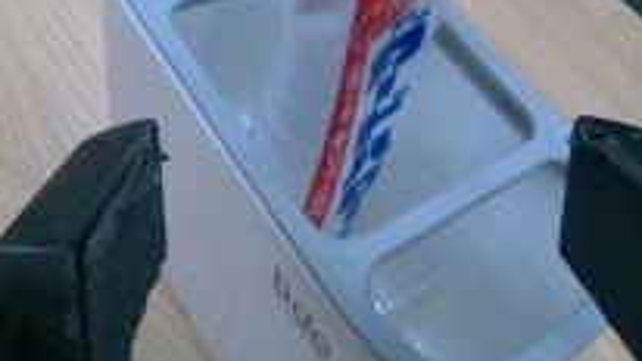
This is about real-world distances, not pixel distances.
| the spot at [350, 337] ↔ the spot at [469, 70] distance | 3.2 inches. |
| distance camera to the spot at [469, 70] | 6.9 inches. |
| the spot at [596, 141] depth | 3.6 inches. |
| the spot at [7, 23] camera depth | 11.1 inches. |
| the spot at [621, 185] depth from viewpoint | 3.3 inches. |
